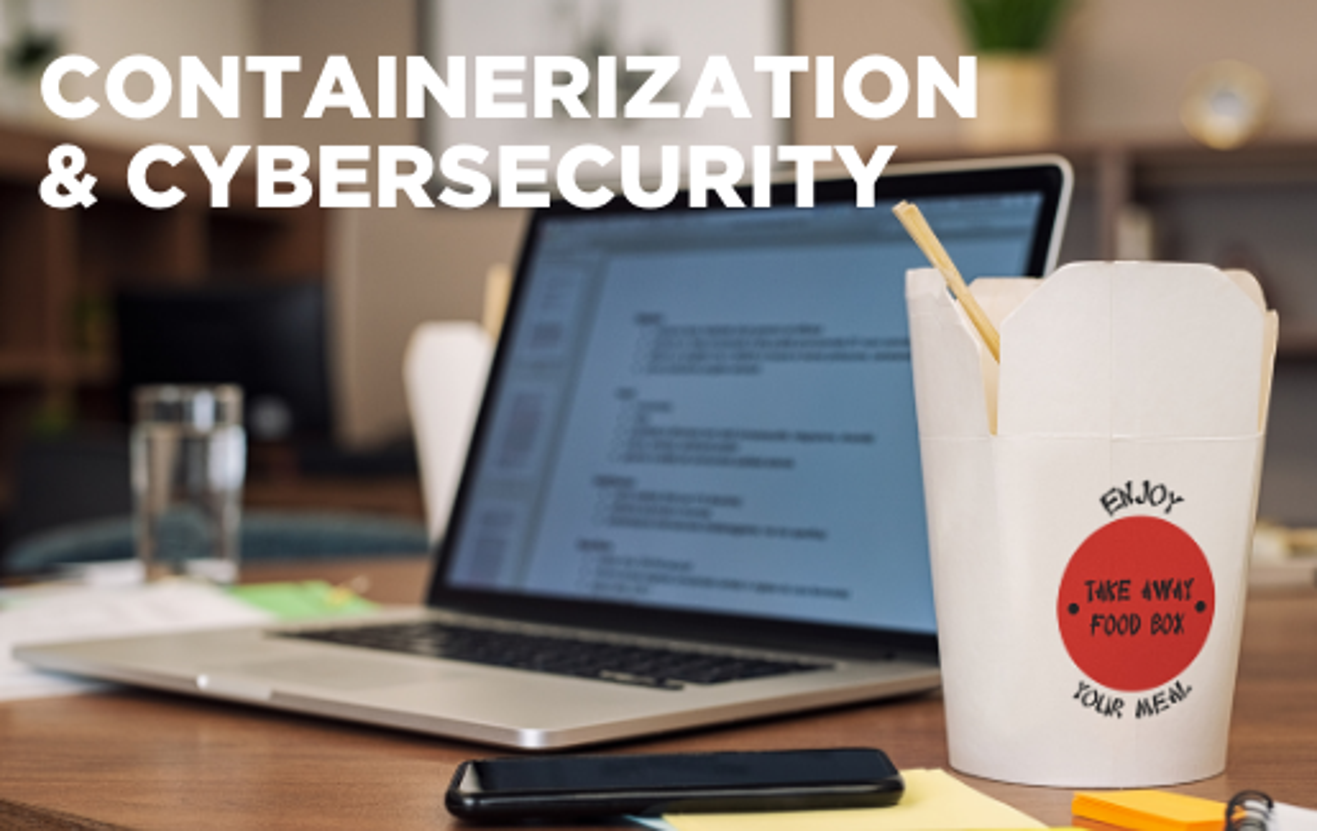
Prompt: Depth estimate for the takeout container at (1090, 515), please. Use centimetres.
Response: 69.2cm

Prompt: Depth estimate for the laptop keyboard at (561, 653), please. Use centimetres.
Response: 89.6cm

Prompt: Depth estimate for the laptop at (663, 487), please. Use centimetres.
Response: 96.5cm

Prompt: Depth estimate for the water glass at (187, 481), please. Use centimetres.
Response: 137.3cm

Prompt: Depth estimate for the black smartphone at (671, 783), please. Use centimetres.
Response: 67.3cm

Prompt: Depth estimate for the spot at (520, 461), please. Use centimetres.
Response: 104.3cm

